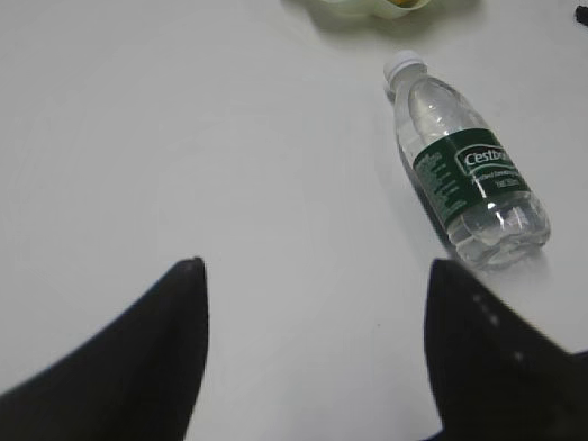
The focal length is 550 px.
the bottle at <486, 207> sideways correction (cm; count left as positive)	-10.8
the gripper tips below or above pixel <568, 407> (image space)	above
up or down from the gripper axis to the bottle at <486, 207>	down
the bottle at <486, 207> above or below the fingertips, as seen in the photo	above
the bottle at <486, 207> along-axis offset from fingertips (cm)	20.4
